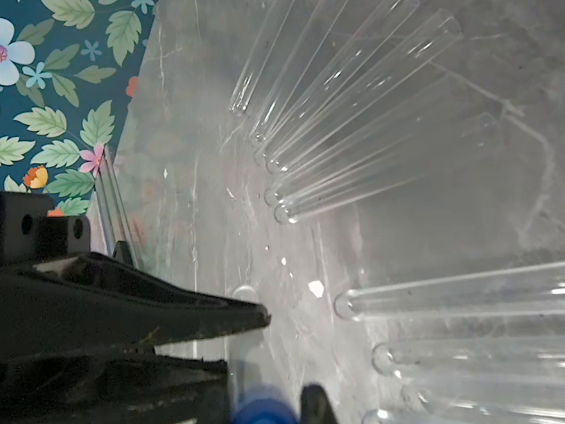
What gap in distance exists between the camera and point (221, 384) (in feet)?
0.533

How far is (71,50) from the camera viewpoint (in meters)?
0.627

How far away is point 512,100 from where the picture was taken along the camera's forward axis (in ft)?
0.613

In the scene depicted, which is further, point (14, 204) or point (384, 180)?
point (384, 180)

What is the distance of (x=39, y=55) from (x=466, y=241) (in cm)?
62.9

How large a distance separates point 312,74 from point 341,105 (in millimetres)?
38

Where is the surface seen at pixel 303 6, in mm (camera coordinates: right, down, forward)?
(14, -133, 309)

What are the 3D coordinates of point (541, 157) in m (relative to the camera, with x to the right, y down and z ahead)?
(0.094, -0.020, 0.177)

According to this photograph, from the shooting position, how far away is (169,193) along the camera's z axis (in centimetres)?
47.1

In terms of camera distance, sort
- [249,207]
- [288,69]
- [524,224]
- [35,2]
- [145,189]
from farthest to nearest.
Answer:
[35,2]
[145,189]
[249,207]
[288,69]
[524,224]

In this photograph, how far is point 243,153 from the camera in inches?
14.03

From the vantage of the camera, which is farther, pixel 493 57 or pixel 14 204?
pixel 493 57

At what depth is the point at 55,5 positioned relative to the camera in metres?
0.590

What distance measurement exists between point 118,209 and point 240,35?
12.68 inches

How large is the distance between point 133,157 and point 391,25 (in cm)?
42.1

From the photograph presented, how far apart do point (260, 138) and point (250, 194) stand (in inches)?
1.53

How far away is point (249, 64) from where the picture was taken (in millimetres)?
363

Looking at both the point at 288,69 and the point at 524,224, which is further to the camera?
the point at 288,69

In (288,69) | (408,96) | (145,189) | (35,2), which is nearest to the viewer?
(408,96)

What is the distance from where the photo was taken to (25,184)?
710mm

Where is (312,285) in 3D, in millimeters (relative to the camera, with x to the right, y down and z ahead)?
(16, 37, 276)

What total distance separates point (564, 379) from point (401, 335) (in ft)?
0.220

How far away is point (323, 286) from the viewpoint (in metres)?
0.269
